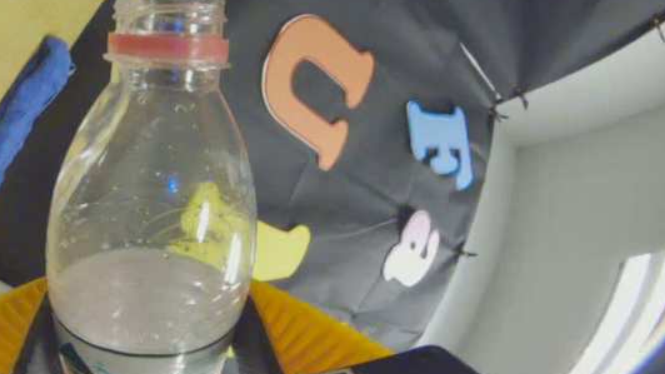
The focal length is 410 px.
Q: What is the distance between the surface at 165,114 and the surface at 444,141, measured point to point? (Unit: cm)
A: 128.8 cm.
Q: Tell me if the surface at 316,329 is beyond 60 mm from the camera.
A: Yes.
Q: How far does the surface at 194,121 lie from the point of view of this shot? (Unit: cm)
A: 9.6 cm.
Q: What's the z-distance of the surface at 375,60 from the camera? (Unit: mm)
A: 1037 mm.
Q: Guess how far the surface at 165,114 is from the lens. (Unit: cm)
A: 9.2 cm.
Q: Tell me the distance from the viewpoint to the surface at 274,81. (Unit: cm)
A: 81.5 cm.
